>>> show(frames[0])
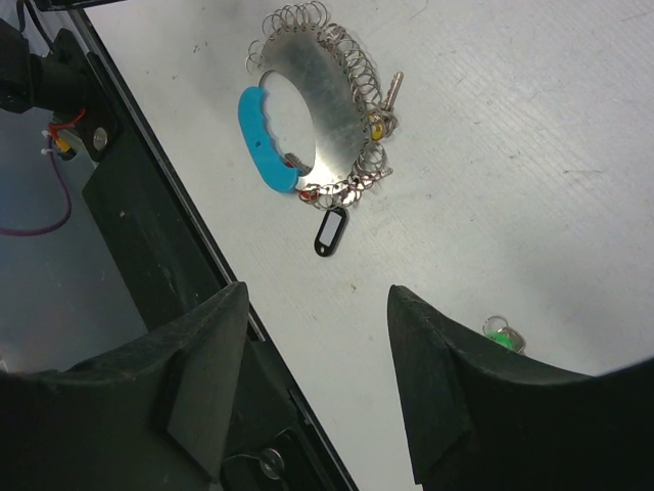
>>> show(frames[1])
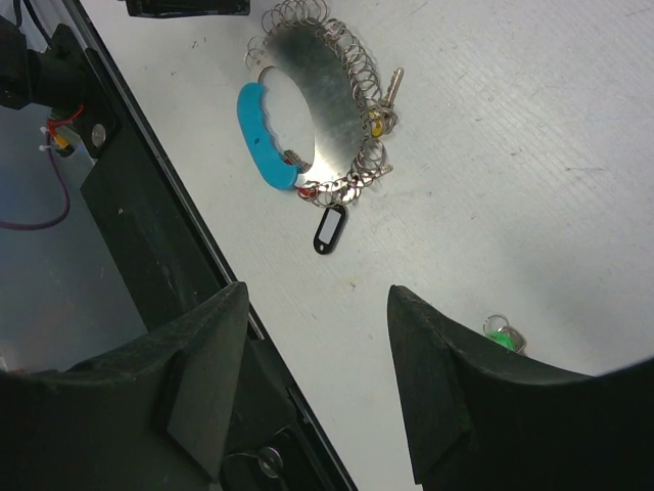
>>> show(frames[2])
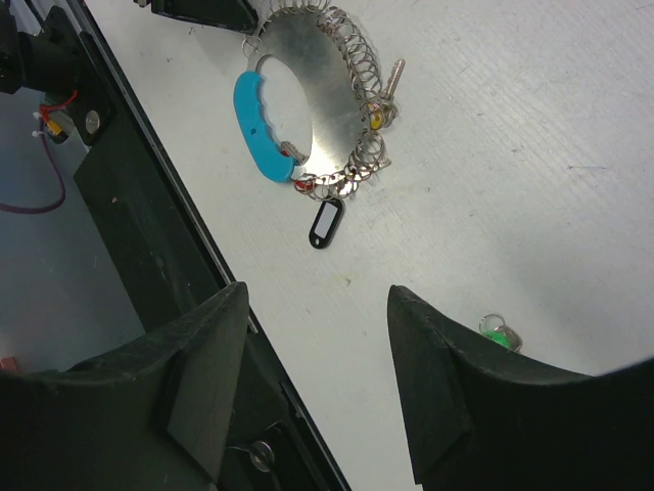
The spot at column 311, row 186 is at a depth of 0.36 metres.
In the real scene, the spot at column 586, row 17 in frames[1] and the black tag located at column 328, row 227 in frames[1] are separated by 0.24 metres, point to point.
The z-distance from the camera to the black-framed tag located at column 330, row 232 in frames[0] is 0.36 metres.
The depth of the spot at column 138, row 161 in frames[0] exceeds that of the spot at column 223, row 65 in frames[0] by 0.07 metres.
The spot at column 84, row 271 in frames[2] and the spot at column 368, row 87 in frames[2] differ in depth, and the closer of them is the spot at column 368, row 87 in frames[2].
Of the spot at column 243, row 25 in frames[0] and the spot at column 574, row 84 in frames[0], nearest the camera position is the spot at column 574, row 84 in frames[0].
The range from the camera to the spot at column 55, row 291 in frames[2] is 0.58 metres.
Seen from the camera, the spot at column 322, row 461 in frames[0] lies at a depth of 0.38 metres.
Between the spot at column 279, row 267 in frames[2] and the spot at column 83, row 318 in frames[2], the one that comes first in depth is the spot at column 279, row 267 in frames[2].
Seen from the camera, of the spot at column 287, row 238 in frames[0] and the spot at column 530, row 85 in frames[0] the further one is the spot at column 287, row 238 in frames[0].
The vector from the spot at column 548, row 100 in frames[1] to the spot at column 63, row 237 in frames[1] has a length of 0.62 metres.
